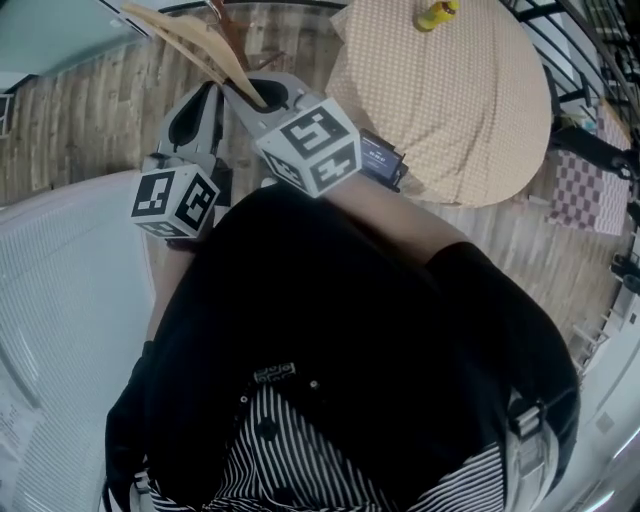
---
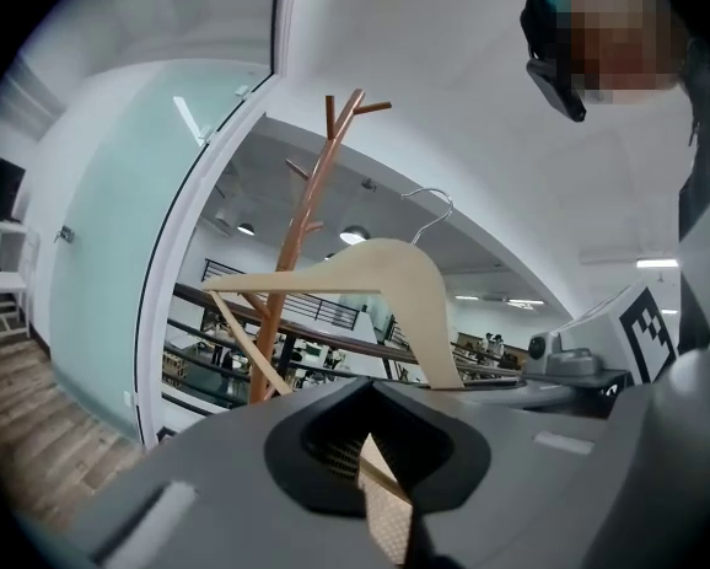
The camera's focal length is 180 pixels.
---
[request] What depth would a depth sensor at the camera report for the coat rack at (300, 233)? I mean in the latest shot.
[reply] 0.35 meters
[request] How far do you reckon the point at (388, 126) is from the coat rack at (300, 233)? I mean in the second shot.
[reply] 1.52 meters
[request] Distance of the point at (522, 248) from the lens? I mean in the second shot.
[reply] 1.65 meters
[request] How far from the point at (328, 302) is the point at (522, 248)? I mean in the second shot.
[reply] 6.71 meters
